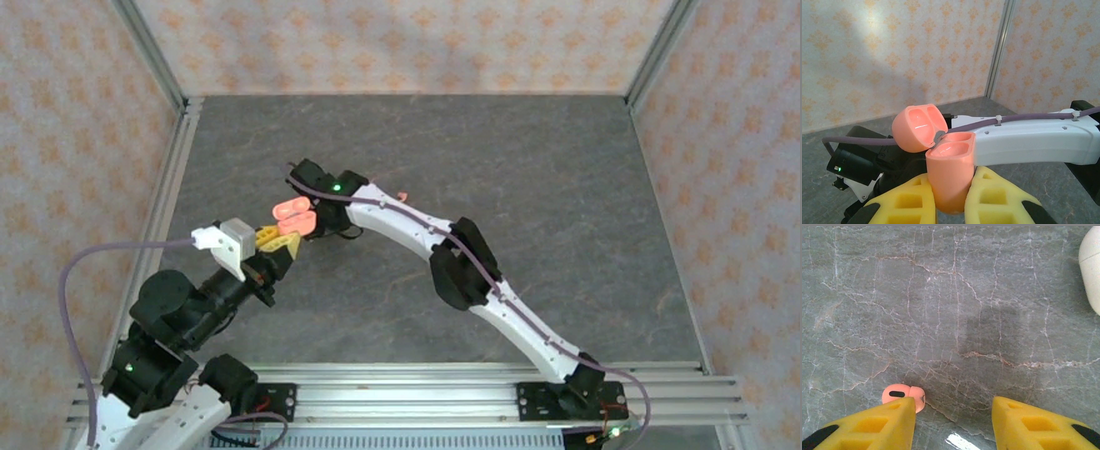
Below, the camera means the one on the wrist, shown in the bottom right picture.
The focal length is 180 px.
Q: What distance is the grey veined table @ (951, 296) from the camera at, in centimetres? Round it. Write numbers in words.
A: Ten centimetres
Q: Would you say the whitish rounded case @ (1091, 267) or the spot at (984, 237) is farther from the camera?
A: The spot at (984, 237)
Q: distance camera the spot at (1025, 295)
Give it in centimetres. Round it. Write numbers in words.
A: Nine centimetres
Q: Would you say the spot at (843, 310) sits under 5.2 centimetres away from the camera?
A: Nope
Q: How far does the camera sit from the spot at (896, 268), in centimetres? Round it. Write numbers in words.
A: Ten centimetres
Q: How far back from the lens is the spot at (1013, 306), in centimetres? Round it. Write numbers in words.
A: Nine centimetres
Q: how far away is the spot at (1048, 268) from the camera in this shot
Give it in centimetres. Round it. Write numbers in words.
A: Nine centimetres
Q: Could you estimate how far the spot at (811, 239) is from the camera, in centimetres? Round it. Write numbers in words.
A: Eleven centimetres
